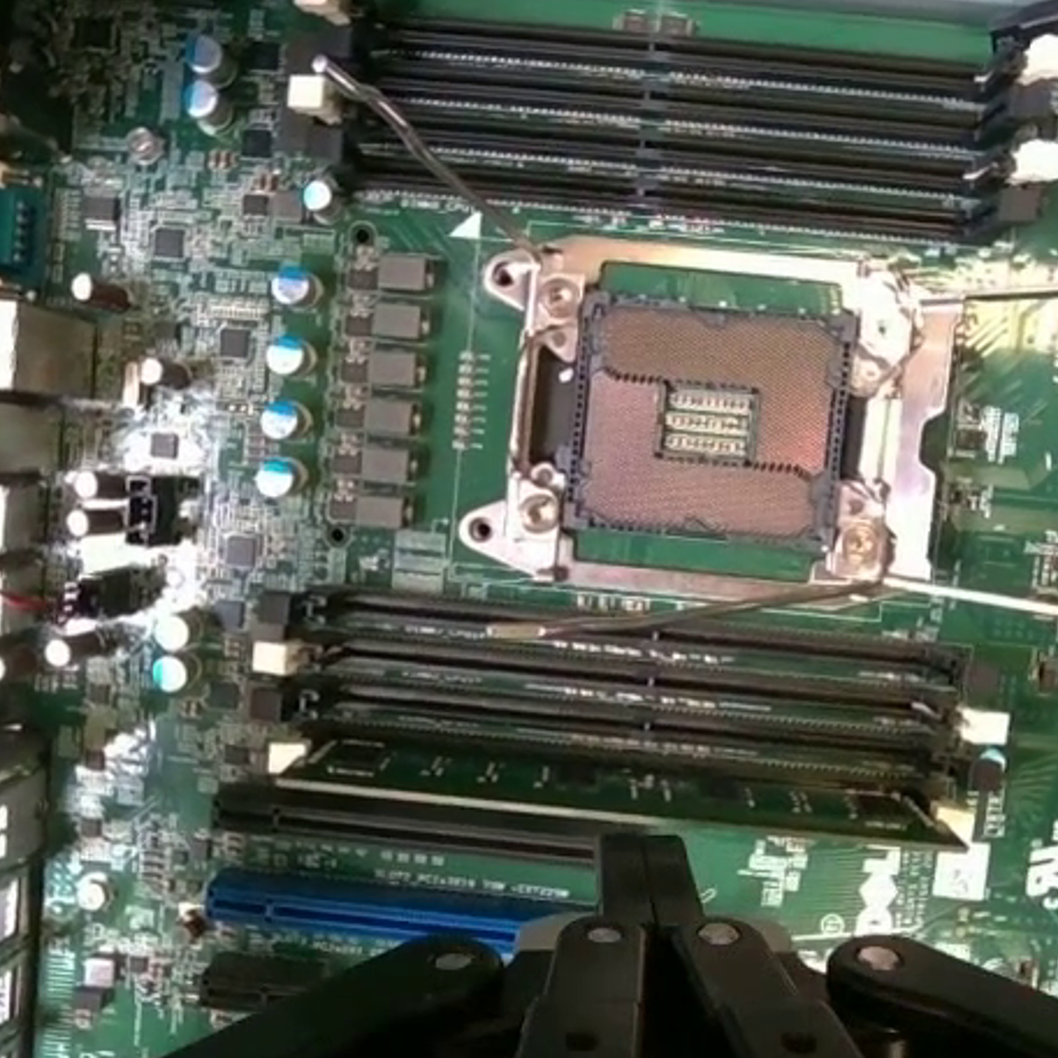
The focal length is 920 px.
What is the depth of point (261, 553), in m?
0.21
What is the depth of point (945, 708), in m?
0.19
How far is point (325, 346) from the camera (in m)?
0.20
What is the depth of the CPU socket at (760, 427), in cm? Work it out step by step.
Actual span ≈ 8.5 cm
Opposite edges: (515, 404), (920, 442)
Apparent span = sqrt((920 - 515)^2 + (442 - 404)^2) = 407 px
Distance from the camera = focal length * actual span / apparent span = 920 * 8.5 / 407 = 19.2 cm
